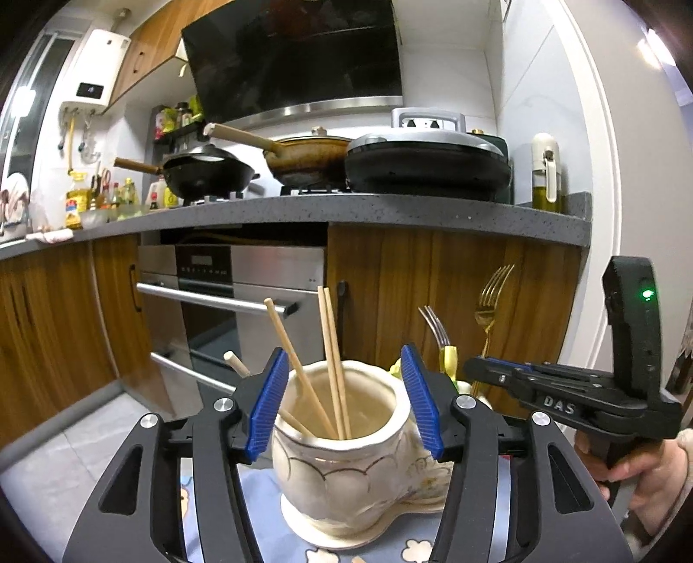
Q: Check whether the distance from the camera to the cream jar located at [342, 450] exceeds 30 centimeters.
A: Nope
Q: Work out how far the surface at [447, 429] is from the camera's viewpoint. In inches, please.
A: From the viewpoint of this photo, the surface at [447, 429] is 2.8 inches away.
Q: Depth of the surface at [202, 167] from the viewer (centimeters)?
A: In camera coordinates, the surface at [202, 167] has a depth of 72.9 centimeters.
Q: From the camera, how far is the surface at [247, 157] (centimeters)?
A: Along the camera's viewing axis, the surface at [247, 157] is 103.8 centimeters out.
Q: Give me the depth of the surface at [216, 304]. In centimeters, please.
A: The surface at [216, 304] appears at a camera distance of 47.5 centimeters.
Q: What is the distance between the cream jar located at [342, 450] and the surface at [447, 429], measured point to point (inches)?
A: Going straight from the cream jar located at [342, 450] to the surface at [447, 429] covers 2.4 inches.
